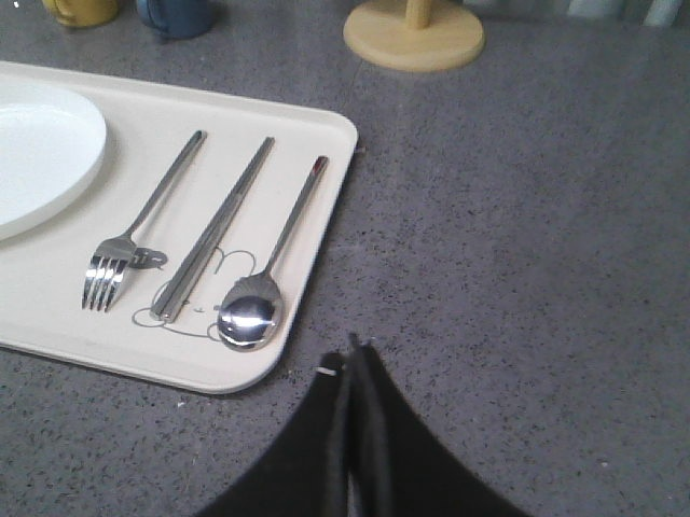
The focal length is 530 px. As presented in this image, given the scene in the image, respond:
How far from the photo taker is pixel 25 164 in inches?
16.25

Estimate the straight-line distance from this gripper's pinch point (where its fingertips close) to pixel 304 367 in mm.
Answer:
192

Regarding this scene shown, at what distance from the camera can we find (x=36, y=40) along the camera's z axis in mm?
554

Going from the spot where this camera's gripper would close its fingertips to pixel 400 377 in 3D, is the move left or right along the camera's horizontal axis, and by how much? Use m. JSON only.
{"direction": "right", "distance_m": 0.030}

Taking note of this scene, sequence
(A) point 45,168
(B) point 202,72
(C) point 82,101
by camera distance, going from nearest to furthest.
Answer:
(A) point 45,168 → (C) point 82,101 → (B) point 202,72

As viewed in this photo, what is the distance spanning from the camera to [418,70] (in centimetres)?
52.9

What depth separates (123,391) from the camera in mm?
291

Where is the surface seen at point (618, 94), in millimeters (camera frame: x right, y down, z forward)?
(263, -144, 509)

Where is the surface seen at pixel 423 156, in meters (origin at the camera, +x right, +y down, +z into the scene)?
(0.067, -0.074, 0.438)

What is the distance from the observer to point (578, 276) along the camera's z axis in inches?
13.90

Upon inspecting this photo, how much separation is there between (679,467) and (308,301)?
0.216 metres

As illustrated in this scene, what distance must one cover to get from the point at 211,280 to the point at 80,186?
0.126m

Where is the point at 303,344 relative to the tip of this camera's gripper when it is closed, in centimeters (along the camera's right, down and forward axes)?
(-2.6, 2.6, 19.7)

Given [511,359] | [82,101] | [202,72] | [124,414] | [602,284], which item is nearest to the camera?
[124,414]

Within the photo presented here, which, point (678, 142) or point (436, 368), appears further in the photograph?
point (678, 142)

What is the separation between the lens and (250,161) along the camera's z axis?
0.427 metres

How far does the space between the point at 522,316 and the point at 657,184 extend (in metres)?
0.186

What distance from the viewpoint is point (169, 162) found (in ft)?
1.386

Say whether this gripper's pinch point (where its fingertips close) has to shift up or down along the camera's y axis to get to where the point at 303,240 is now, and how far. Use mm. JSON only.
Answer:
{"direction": "up", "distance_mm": 36}

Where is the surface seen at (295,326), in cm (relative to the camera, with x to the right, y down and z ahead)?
(-2.8, 4.9, 32.2)

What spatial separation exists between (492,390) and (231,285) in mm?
170

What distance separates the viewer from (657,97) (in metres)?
0.506

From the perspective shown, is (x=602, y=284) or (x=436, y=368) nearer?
(x=436, y=368)

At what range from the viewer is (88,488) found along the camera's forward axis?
25.6cm

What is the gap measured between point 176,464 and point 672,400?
266mm

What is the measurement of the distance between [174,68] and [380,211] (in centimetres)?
27.7

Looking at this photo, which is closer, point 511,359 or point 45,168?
point 511,359
